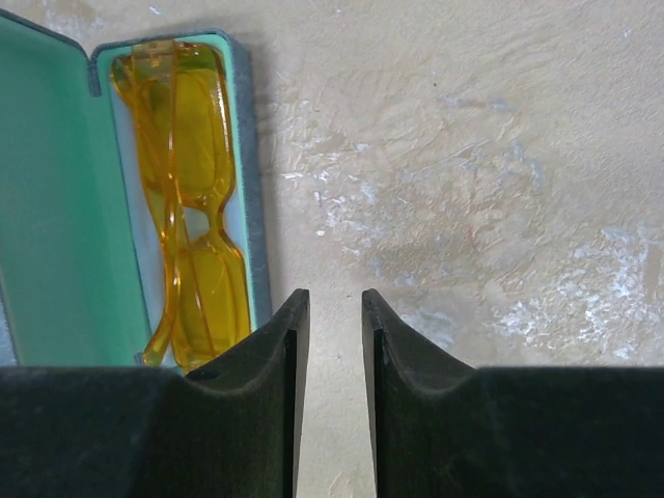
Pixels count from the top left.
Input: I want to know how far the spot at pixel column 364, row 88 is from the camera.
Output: 16.2 cm
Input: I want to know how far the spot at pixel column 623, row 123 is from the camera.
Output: 14.3 cm
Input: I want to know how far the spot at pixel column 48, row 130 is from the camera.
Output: 14.9 cm
